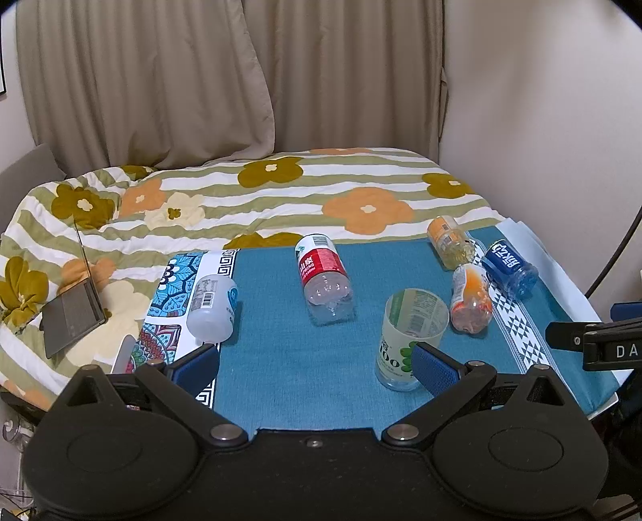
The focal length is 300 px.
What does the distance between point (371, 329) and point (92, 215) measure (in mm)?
1032

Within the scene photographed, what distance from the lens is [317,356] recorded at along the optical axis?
352 mm

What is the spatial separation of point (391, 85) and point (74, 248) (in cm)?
133.7

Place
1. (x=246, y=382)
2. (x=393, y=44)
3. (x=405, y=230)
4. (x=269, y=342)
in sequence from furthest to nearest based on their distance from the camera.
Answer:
(x=393, y=44)
(x=405, y=230)
(x=269, y=342)
(x=246, y=382)

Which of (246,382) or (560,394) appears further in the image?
(246,382)

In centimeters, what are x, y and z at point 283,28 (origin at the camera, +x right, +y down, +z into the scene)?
(-11.7, -92.3, 81.4)

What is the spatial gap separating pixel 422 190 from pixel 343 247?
0.609 metres

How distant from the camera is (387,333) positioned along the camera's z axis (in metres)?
0.263

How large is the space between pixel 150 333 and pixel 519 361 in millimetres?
508

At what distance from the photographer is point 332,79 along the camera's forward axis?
100.5 cm

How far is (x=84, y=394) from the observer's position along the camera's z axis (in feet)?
0.231

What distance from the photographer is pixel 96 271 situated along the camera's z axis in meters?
0.688

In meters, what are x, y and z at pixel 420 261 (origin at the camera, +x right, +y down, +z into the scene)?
(0.173, -0.028, 0.474)

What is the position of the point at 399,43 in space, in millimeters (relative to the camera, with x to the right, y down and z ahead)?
(343, -961, 907)

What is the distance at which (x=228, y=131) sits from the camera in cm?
107.1

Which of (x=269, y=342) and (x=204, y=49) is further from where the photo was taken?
(x=204, y=49)

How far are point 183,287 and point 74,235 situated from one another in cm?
66.1

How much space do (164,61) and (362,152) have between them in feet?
3.044

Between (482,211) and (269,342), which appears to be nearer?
(269,342)

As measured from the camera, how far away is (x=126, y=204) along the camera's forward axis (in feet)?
3.115

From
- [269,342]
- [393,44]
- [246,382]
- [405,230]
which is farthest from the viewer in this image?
[393,44]

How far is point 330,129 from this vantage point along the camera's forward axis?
1.187m

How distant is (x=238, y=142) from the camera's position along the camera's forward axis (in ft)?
3.637
